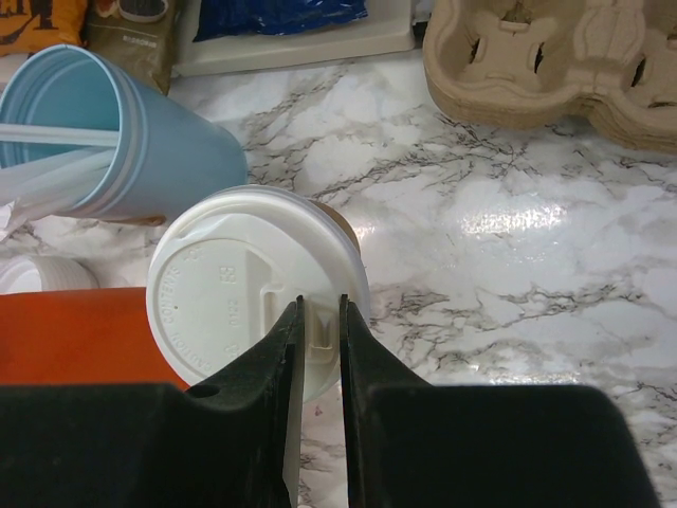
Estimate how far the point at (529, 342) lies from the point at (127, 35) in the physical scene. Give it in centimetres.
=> 42.5 centimetres
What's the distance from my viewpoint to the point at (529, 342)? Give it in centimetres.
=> 32.9 centimetres
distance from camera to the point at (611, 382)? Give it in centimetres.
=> 31.4 centimetres
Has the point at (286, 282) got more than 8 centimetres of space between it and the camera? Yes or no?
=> yes
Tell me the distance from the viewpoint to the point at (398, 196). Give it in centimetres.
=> 35.8 centimetres
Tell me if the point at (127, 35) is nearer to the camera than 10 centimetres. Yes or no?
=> no
